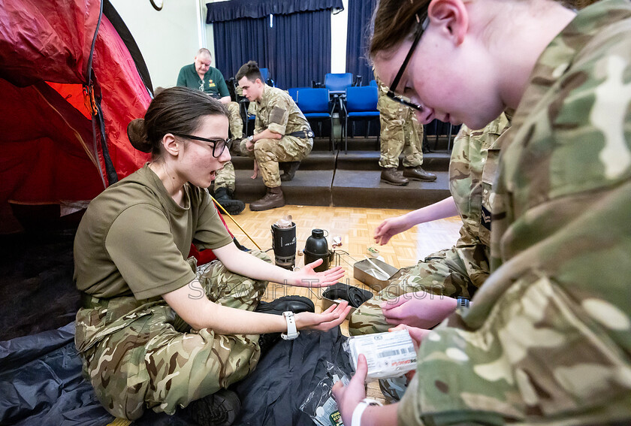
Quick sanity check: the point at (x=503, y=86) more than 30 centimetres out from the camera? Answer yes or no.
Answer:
yes
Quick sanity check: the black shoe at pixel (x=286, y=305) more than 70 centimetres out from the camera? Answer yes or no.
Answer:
yes
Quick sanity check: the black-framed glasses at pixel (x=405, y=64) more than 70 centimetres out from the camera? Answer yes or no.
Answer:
no
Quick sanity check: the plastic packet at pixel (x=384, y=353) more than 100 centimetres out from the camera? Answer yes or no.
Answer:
no
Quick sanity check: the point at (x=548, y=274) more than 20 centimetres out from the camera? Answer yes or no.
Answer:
yes
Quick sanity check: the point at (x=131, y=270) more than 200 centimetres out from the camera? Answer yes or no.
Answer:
no
